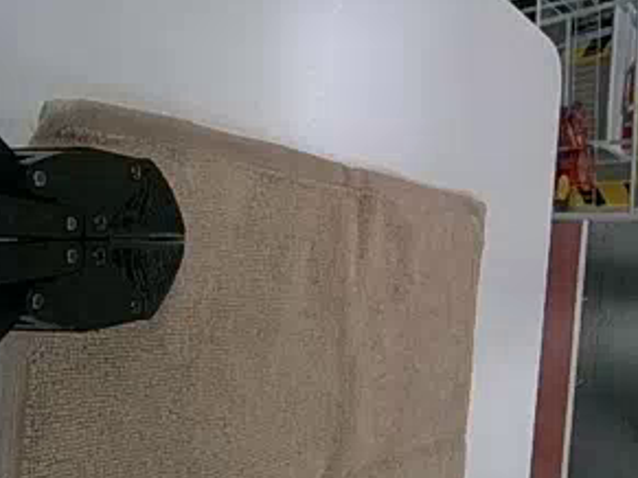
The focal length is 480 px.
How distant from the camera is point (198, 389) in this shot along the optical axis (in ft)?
0.749

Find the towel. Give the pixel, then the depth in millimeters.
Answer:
[240, 349], 243 millimeters

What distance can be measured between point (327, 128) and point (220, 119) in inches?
2.86

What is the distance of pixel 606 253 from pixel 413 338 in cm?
334.7

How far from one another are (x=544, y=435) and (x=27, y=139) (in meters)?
3.020

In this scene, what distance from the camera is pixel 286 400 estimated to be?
0.264 meters

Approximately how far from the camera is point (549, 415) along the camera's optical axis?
263.5cm

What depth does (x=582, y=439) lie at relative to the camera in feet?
9.767

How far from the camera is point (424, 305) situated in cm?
35.2

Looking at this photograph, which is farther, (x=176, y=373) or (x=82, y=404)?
(x=176, y=373)

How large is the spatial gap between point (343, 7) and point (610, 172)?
1938 mm

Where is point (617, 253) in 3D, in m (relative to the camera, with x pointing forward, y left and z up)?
(3.279, -2.136, -0.103)

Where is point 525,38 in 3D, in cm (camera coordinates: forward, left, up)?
(44.1, -19.7, 19.2)

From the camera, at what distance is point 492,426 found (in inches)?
17.24

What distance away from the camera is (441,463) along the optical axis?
37.9 cm

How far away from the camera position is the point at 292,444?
0.882ft

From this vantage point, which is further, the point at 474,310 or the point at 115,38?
the point at 474,310

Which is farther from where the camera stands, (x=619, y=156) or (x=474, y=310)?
(x=619, y=156)
